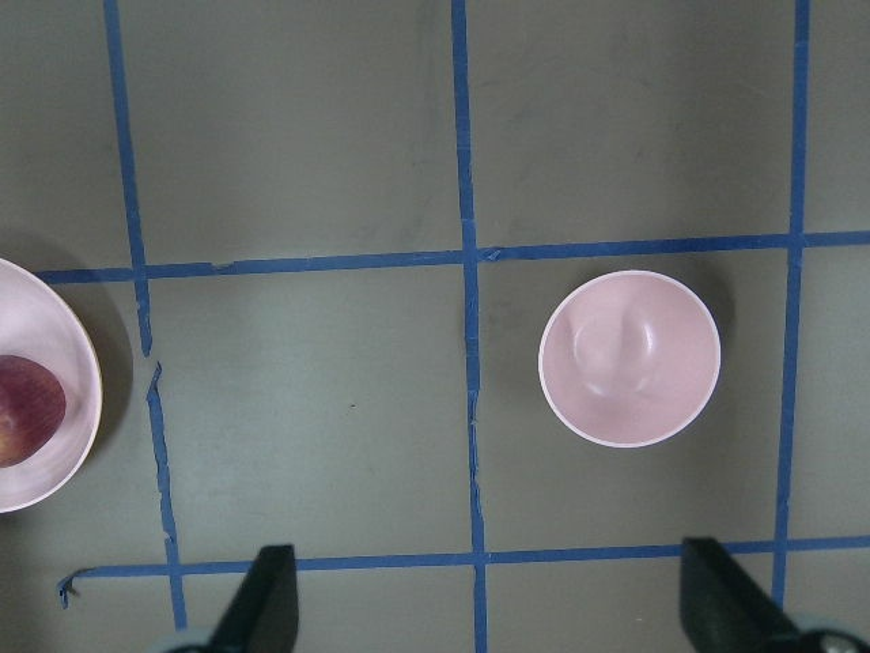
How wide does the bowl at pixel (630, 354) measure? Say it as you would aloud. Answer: twelve centimetres
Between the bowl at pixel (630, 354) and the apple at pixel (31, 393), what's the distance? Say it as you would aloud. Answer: forty-two centimetres
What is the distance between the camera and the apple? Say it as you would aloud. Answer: forty-three centimetres
